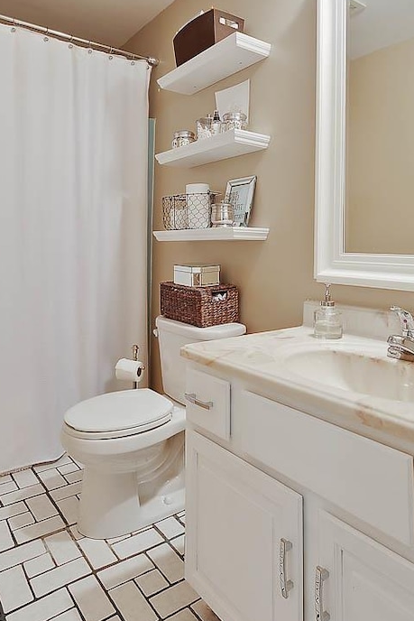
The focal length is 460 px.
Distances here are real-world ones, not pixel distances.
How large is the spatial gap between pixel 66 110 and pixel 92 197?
1.38 feet

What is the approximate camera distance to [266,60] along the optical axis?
1.65m

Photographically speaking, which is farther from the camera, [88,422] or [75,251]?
[75,251]

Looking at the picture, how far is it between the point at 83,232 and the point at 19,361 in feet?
2.21

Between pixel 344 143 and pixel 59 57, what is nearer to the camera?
pixel 344 143

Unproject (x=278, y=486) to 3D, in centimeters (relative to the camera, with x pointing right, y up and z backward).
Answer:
(15, -36, -98)

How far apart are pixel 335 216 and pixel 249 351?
55 cm

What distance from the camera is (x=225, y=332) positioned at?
1.76 metres

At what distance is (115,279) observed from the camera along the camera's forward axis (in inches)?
93.5

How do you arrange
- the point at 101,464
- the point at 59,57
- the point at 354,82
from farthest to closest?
the point at 59,57 → the point at 101,464 → the point at 354,82

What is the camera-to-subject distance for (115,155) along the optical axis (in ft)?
7.59

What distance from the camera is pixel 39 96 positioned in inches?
81.4

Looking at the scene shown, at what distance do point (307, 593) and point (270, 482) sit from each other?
207 millimetres

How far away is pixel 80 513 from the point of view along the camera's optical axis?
177cm

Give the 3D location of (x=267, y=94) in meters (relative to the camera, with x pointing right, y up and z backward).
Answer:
(0.22, 0.79, -1.65)

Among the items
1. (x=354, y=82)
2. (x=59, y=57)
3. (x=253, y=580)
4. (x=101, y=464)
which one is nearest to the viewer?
(x=253, y=580)

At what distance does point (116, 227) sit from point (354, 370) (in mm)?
1537

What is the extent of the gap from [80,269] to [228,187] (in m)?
0.88

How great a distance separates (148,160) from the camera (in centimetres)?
245

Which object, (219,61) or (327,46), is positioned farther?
(219,61)

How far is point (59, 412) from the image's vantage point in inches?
89.5

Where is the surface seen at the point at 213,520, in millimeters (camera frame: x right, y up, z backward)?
(16, -514, -1189)

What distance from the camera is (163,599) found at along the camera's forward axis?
4.74 feet
